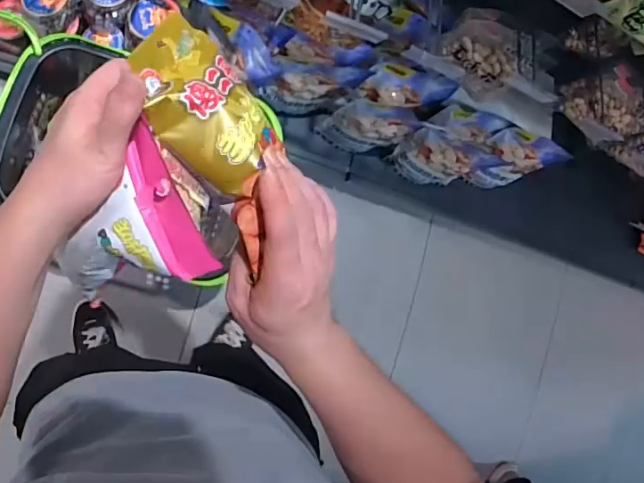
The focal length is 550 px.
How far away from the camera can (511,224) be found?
5.351ft

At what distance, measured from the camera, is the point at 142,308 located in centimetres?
125.2

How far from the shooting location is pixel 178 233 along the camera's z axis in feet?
1.155

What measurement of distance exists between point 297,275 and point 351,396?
10.3 cm

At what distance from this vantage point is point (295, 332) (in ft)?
1.303

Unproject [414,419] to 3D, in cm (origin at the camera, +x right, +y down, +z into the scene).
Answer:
(7.6, 13.7, 40.8)

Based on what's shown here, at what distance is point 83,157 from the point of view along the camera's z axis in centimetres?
31.9

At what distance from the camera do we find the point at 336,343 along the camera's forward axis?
0.430 metres

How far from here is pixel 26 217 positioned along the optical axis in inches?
12.31

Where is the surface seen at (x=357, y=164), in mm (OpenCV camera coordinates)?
(93, -194, 1395)

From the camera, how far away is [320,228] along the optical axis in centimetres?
39.9

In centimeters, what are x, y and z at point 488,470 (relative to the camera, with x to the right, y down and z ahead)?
(59.1, 76.7, 168.4)

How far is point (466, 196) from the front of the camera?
5.053 feet
